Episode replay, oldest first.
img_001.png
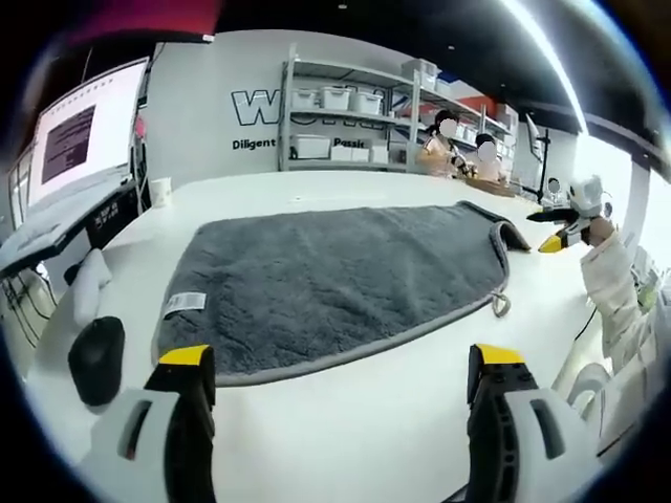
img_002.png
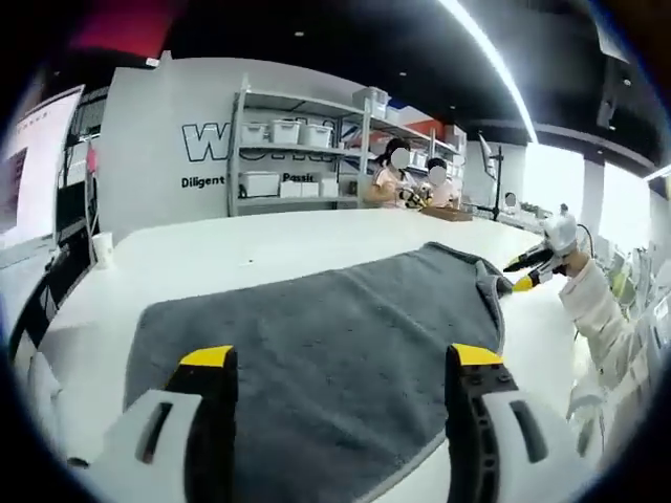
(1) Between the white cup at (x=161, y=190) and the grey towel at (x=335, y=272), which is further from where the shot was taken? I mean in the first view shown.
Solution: The white cup.
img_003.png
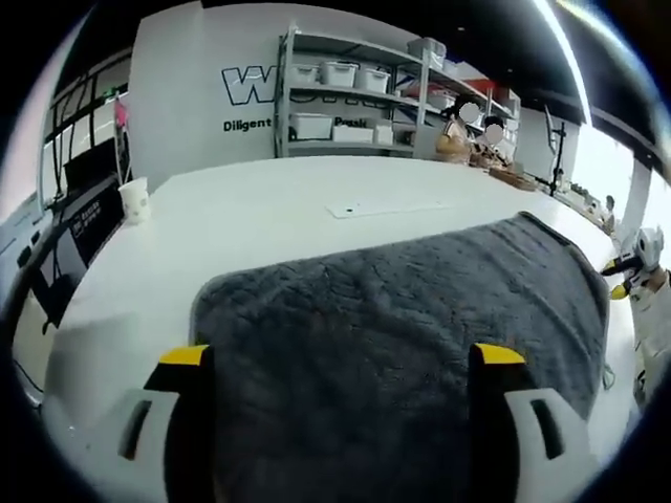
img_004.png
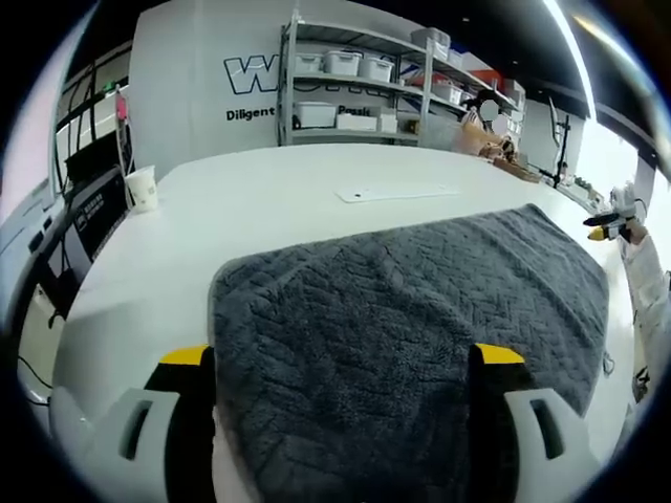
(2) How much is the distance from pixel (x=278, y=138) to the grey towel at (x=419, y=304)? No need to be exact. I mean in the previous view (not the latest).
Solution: 2.39 meters.
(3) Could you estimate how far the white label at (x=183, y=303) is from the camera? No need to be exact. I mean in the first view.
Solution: 0.18 meters.
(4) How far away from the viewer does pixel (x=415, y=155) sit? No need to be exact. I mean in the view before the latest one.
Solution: 2.18 meters.
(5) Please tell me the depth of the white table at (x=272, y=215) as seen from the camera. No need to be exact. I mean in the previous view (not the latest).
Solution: 0.34 meters.
